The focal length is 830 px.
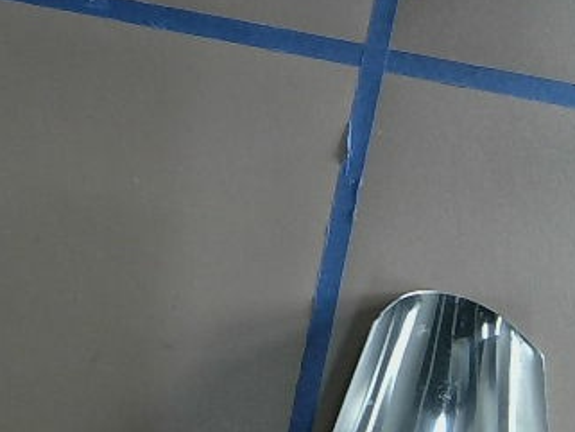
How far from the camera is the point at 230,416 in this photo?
0.369m

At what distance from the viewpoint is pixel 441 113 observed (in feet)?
1.177

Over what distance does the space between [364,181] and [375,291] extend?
4.7 cm

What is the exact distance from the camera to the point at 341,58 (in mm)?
354

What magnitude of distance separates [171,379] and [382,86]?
0.156 metres

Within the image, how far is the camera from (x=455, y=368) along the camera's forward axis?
35.5cm

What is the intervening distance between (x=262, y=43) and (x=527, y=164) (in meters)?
0.125

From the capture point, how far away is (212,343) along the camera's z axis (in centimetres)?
36.5

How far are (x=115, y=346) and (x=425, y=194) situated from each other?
0.491ft

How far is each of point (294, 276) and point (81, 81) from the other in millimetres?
125

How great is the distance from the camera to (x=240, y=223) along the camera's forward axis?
360 millimetres

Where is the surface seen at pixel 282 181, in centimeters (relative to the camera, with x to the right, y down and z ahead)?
(-0.2, -1.5, 35.8)

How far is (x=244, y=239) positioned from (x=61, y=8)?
127 millimetres

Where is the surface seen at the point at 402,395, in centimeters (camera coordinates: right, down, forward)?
(4.7, 7.3, 35.4)

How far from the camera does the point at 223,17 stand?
349mm

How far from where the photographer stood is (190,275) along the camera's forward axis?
14.21 inches

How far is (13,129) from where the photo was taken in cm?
35.0

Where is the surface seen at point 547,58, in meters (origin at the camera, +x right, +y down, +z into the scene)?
(0.111, -0.068, 0.358)
